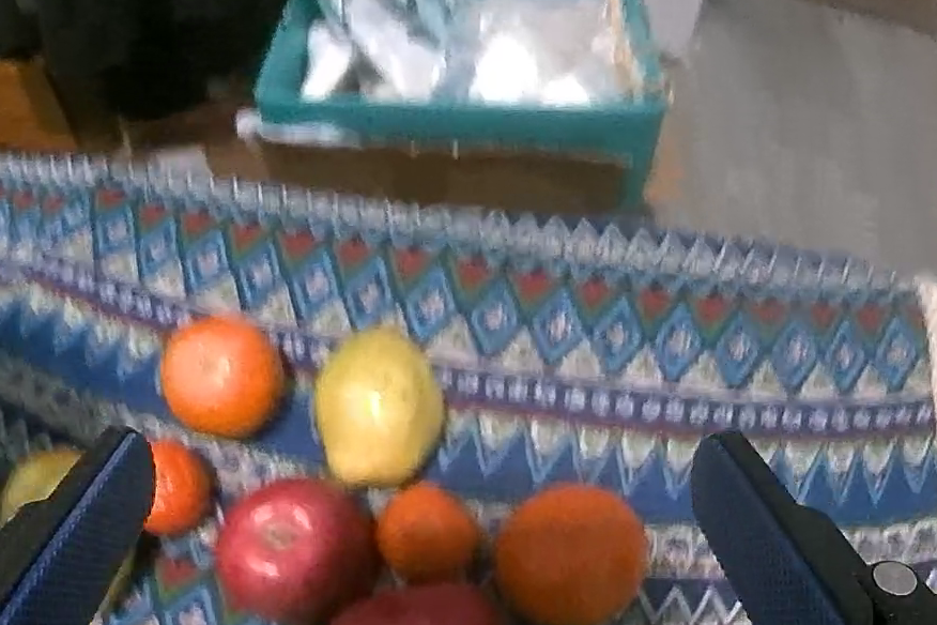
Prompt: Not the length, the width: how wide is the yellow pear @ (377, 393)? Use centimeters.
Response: I'd put it at 6.0 cm.

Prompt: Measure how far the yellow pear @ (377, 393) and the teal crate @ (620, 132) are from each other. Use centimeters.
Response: 34.2 cm or so.

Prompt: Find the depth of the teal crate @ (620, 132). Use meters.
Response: Around 0.530 m.

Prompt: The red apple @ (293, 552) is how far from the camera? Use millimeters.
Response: The red apple @ (293, 552) sits about 249 mm away.

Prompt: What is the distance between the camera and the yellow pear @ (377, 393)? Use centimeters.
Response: It's about 29.4 cm away.

